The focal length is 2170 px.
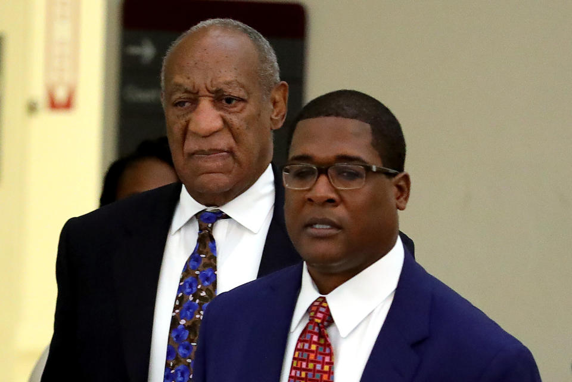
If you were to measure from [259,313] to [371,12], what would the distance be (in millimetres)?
3200

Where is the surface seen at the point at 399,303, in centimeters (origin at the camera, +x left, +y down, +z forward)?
(-21, 21, 401)

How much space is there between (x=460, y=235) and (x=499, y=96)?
1.60ft

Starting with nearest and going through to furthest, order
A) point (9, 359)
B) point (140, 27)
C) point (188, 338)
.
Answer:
1. point (188, 338)
2. point (140, 27)
3. point (9, 359)

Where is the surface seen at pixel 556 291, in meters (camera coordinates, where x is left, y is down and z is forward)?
(-0.92, 0.34, 7.41)

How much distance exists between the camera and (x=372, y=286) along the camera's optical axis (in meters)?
4.08

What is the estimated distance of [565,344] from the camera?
7340mm

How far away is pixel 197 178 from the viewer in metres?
5.22

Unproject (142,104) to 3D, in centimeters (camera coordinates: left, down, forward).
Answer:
(48, -29, 724)

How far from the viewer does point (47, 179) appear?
15.7 m

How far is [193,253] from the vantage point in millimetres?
5301

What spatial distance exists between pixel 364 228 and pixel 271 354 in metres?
0.32

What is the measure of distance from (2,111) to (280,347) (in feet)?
36.1

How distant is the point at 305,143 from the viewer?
4.10m

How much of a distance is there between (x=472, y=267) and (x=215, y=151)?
2342 millimetres

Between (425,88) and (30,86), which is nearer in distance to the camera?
(425,88)

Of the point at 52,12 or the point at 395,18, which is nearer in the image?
the point at 395,18

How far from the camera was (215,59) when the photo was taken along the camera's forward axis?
207 inches

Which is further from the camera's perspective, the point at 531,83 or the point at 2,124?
the point at 2,124

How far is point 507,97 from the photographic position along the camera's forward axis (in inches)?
288

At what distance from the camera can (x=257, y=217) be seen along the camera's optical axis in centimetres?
540

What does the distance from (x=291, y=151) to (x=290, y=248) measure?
3.48ft

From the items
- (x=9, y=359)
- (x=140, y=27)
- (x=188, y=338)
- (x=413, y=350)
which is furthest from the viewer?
(x=9, y=359)
